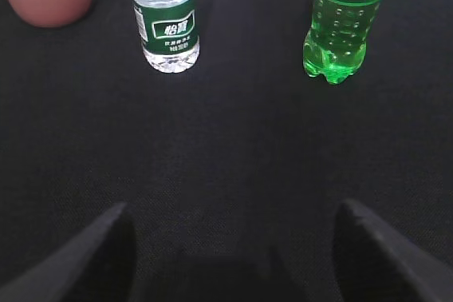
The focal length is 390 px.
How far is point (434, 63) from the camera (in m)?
0.369
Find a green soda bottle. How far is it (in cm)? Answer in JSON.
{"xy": [344, 22], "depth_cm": 30.5}
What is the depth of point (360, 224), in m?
0.098
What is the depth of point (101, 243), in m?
0.090
